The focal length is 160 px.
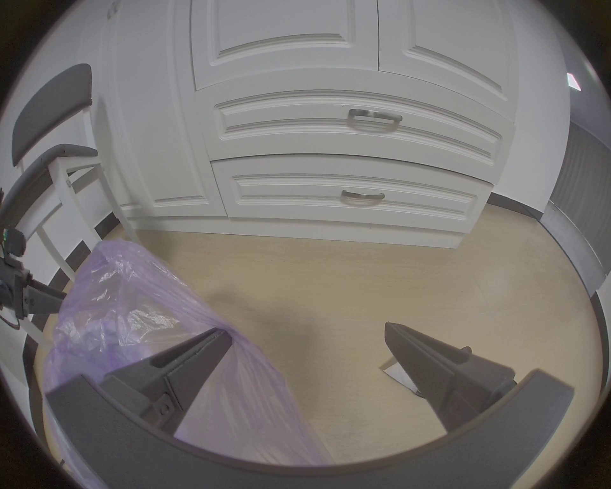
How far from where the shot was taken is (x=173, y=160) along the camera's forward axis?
372mm

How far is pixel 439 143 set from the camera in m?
0.267

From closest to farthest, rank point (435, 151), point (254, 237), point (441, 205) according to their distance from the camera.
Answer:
point (435, 151) → point (441, 205) → point (254, 237)

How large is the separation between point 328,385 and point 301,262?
12.00 inches

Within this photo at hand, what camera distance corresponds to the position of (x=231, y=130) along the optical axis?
1.039ft

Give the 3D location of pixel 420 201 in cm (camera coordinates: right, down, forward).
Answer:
(30.4, -11.6, 37.6)

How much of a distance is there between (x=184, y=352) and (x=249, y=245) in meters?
0.488

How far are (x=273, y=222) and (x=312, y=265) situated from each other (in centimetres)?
17.8

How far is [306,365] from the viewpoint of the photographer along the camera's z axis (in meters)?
0.266

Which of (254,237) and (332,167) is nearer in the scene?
(332,167)

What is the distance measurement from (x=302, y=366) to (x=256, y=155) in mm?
465

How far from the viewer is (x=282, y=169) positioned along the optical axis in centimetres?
37.7

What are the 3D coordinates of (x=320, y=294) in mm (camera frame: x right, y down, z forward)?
(35, 116, 384)

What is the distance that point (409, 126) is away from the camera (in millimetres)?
263

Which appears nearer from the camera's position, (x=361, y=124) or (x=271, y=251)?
(x=361, y=124)

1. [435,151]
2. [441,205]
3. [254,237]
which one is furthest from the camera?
[254,237]

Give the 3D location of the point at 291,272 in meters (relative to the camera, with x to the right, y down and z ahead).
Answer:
(-0.036, 0.072, 0.435)

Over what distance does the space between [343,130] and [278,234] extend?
0.353 meters

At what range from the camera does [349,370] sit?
0.255 meters

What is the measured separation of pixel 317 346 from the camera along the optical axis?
29.3 cm

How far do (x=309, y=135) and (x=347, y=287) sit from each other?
0.360m

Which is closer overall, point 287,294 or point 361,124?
point 361,124

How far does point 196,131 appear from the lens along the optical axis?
0.316m
